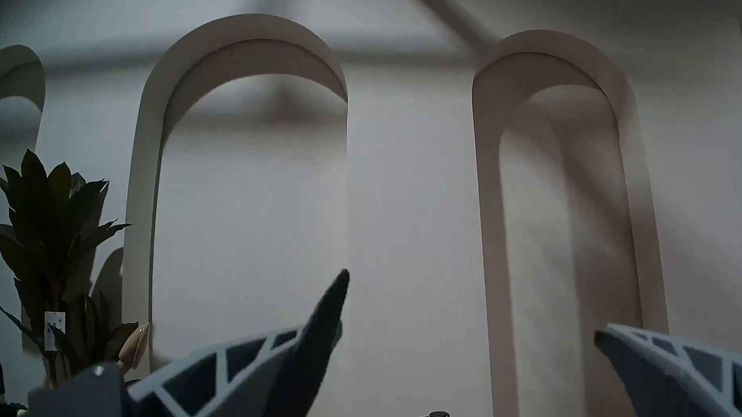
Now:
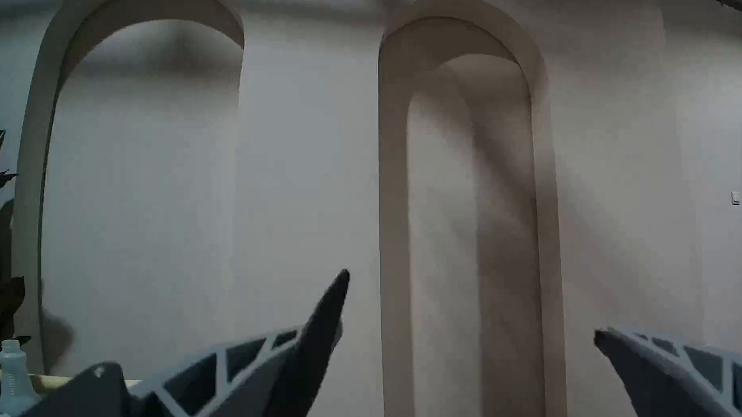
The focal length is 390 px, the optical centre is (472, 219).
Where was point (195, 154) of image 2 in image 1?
[305, 199]
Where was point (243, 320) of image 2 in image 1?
[358, 355]
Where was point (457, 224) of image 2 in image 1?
[553, 254]
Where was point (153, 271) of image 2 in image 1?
[268, 310]
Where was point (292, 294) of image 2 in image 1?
[404, 329]
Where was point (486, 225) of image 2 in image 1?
[582, 254]
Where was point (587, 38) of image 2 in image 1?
[669, 58]
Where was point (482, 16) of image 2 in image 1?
[564, 48]
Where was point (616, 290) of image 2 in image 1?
[721, 315]
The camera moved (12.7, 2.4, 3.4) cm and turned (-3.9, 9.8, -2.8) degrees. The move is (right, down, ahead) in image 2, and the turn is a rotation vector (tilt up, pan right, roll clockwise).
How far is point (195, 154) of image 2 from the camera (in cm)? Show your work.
Same point in image 1: (305, 199)
Lens distortion: too large to triangulate
Depth ~ 137.8 cm
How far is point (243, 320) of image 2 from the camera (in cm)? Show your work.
Same point in image 1: (358, 355)
Lens distortion: too large to triangulate
Depth ~ 123.9 cm
